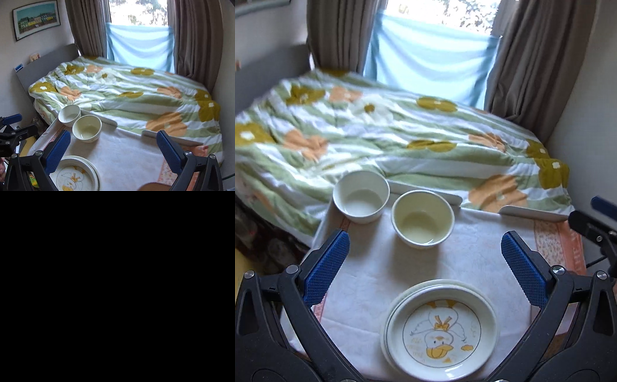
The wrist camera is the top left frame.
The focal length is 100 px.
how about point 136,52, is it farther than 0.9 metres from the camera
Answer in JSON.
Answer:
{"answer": true}
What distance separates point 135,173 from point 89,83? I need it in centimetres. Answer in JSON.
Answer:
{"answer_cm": 101.6}
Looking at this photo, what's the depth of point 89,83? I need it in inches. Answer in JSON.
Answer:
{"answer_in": 44.2}
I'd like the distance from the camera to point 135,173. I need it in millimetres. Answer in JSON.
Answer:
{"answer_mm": 278}
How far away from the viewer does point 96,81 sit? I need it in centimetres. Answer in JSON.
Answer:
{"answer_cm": 113.3}
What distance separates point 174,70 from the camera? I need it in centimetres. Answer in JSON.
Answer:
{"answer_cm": 142.0}
